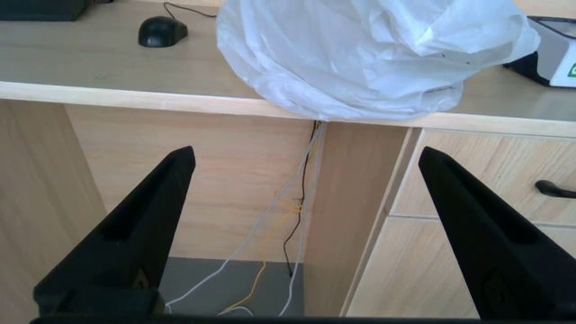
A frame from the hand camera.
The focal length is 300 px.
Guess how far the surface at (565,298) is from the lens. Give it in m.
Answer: 0.063m
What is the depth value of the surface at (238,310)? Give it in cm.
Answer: 104.4cm
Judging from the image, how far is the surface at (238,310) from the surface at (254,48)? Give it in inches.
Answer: 39.5in
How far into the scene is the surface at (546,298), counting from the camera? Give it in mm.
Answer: 65mm
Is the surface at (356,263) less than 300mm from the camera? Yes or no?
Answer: No
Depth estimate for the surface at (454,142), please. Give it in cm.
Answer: 29.3cm
